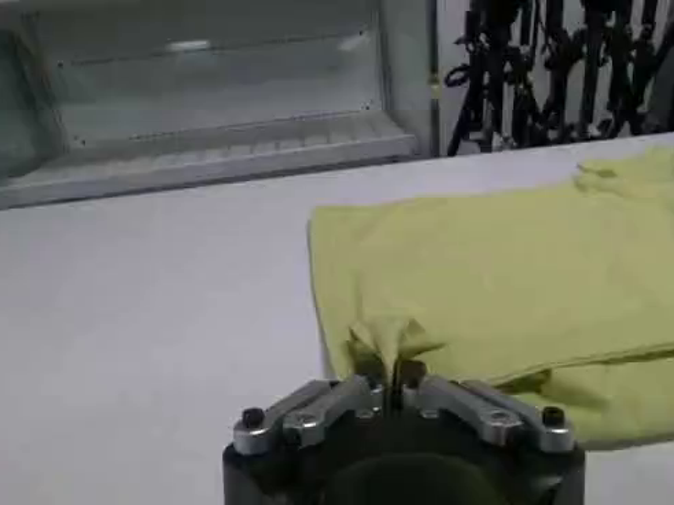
Operator: In the actual world, the spot at pixel (527, 276) is how far from the spot at pixel (67, 364) (millimeters)?
Robot: Around 310 millimeters
Operator: Give me the depth of the spot at pixel (14, 432). Use millimeters.
Robot: Around 240 millimeters
Operator: depth from camera for the spot at pixel (67, 364)
Use millimeters.
Robot: Around 288 millimeters
Operator: Which sits closer to the camera, the spot at pixel (489, 33) or the spot at pixel (95, 331), in this frame?
Robot: The spot at pixel (95, 331)
Operator: What's the z-distance of the spot at pixel (62, 173) from the camera (millimeters)?
Robot: Around 1050 millimeters
Operator: How far are the spot at pixel (14, 432) and the spot at pixel (489, 33) from each other (millimeters)?
Robot: Around 1172 millimeters
Operator: From where this photo was taken, how far away is the spot at pixel (319, 328) (millimeters)?
Robot: Around 291 millimeters
Operator: How far is the spot at pixel (527, 276) from where the picture was taken (millimeters)?
Robot: Around 318 millimeters
